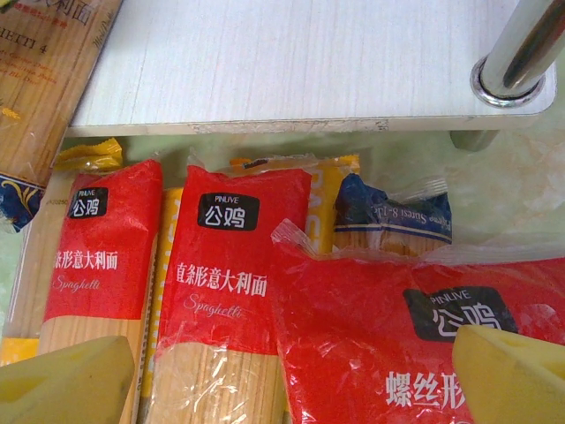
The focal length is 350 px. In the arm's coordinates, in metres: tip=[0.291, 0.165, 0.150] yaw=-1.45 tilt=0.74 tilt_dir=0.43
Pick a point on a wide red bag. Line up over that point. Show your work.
Wide red bag: pixel (371, 353)
Where the gripper would land: (324, 332)
Error right in the picture ≈ 0.018 m
Error up in the picture ≈ -0.008 m
Picture right, in the arm's axes = (cos(yaw), sin(yaw)) = (cos(-1.45), sin(-1.45)) = (0.121, -0.993)
Picture up, in the arm's axes = (-sin(yaw), cos(yaw)) = (0.993, 0.121)
Move = error right × picture right + error up × picture up = 0.018 × (0.121, -0.993) + (-0.008) × (0.993, 0.121) = (-0.006, -0.019) m
New position = tip + move = (0.291, 0.165) + (-0.006, -0.019) = (0.285, 0.146) m
Distance to move = √((-0.006)² + (-0.019)²) = 0.01992 m
Lined up before moving (within 0.02 m)? 0.01992 < 0.02, so yes
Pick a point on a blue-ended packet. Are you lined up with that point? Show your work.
Blue-ended packet: pixel (388, 216)
Where the gripper would land: (324, 332)
Error right in the picture ≈ 0.031 m
Error up in the picture ≈ 0.058 m
Picture right, in the arm's axes = (cos(yaw), sin(yaw)) = (cos(-1.45), sin(-1.45)) = (0.121, -0.993)
Picture up, in the arm's axes = (-sin(yaw), cos(yaw)) = (0.993, 0.121)
Move = error right × picture right + error up × picture up = 0.031 × (0.121, -0.993) + 0.058 × (0.993, 0.121) = (0.061, -0.024) m
New position = tip + move = (0.291, 0.165) + (0.061, -0.024) = (0.352, 0.141) m
Distance to move = √(0.061² + (-0.024)²) = 0.066 m
Lined up (within 0.02 m)? 0.066 ≥ 0.02, so no
